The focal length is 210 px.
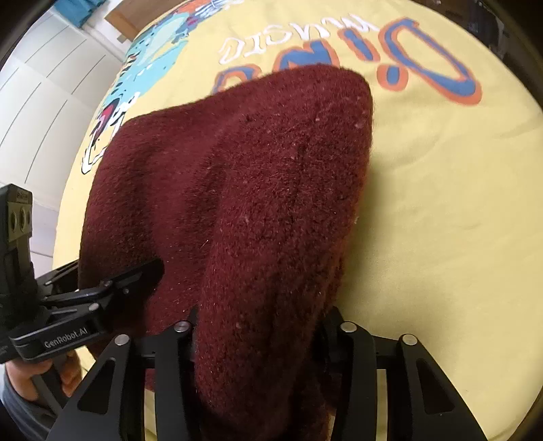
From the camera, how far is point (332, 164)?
0.074 meters

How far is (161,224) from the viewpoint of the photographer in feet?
0.450

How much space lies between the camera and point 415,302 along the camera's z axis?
0.348ft

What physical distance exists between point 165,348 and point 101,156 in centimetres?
51.0

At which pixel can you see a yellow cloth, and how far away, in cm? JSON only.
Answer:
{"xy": [441, 221], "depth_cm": 10.8}

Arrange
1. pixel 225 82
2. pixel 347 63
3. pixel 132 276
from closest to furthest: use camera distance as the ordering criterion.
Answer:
pixel 132 276 < pixel 347 63 < pixel 225 82

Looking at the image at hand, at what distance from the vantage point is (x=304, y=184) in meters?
0.073

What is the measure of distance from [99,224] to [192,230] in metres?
0.089

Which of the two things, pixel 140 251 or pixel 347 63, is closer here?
pixel 140 251

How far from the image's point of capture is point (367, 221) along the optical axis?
0.130 metres

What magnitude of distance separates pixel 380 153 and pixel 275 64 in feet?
0.583

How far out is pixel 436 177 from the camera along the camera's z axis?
0.371 feet

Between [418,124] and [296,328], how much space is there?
0.176 metres

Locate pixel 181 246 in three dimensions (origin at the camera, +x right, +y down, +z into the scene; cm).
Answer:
(-5.7, 1.0, 13.1)

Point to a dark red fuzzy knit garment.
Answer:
(255, 170)

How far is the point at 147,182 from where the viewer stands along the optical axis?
0.143m

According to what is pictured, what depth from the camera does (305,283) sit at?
0.229 feet

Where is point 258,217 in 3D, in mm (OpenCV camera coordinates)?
(-3, -5, 74)

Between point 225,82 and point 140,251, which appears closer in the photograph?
point 140,251
